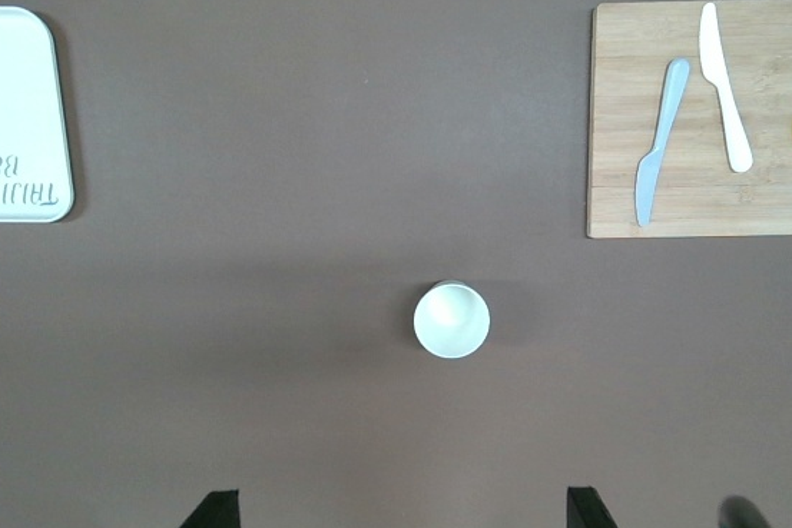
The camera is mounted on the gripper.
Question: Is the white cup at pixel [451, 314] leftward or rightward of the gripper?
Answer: right

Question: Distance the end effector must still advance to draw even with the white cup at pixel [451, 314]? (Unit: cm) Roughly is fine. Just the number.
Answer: 43

